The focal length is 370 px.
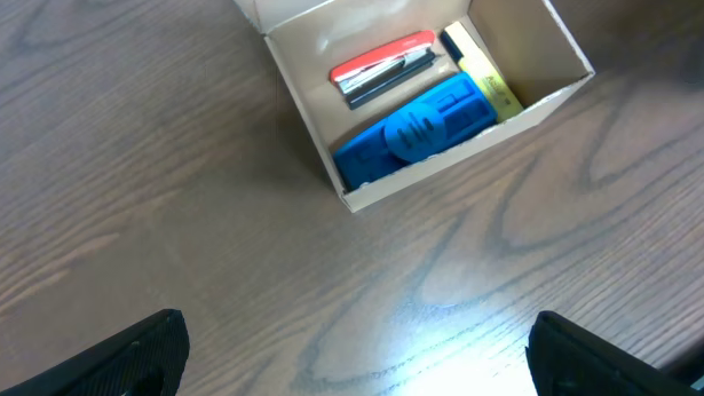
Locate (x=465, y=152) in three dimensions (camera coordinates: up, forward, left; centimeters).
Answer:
(3.7, 30.4, -9.3)

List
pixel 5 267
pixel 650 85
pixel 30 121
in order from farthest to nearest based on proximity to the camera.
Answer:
1. pixel 30 121
2. pixel 5 267
3. pixel 650 85

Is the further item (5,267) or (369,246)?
(5,267)

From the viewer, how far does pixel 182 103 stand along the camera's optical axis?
380 mm

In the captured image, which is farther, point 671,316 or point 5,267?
point 5,267

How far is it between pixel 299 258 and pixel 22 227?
0.947 ft

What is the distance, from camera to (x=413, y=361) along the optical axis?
12.55 inches

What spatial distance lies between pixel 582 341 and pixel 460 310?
0.855 ft

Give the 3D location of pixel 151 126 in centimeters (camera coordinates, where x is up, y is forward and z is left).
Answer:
(7.3, 37.9, 20.4)

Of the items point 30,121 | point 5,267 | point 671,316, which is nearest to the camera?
point 671,316

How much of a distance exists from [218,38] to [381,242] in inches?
10.66

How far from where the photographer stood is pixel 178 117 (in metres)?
0.378

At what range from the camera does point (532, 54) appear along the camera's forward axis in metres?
0.295

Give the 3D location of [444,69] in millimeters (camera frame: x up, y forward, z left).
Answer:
(123, 356, -89)

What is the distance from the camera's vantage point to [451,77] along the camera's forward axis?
0.334m

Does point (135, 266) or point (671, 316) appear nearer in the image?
point (671, 316)

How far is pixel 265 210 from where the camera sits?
0.353 m

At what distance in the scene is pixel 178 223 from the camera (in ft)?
1.178

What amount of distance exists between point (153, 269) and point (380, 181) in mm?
248

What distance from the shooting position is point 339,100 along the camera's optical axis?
0.362 meters

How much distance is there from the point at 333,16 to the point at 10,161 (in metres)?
0.373

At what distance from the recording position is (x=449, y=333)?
320 millimetres

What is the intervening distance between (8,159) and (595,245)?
583 millimetres
